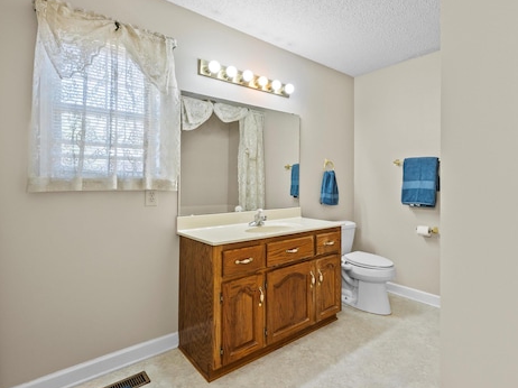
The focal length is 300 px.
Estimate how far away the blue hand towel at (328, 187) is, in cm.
313.9
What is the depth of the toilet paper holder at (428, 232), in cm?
284.6
